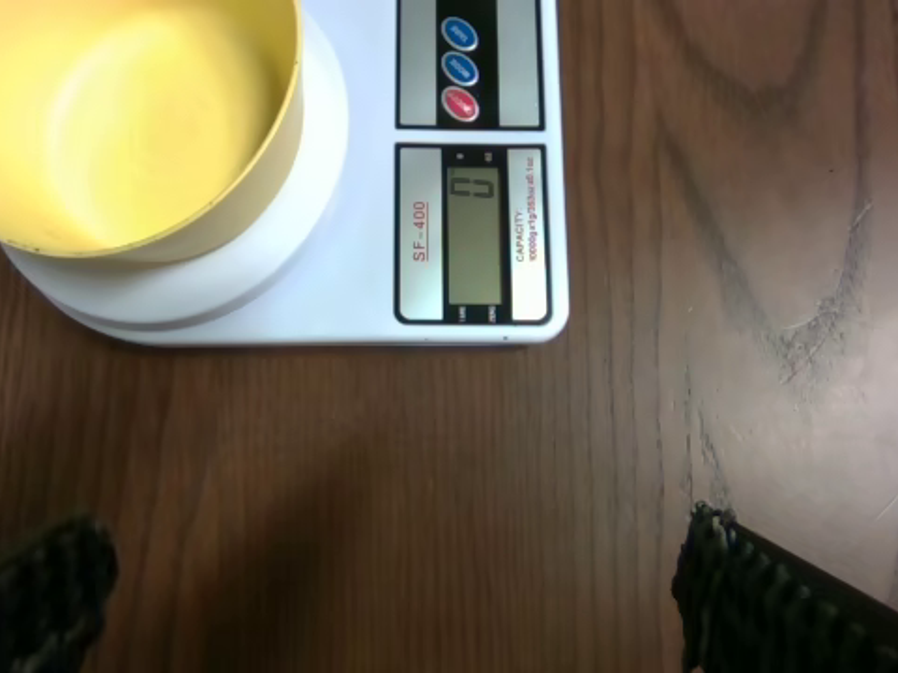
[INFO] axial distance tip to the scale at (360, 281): 132 millimetres
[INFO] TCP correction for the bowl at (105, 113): Left 105 millimetres, then up 49 millimetres
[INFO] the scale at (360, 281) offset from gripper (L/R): Left 13 millimetres
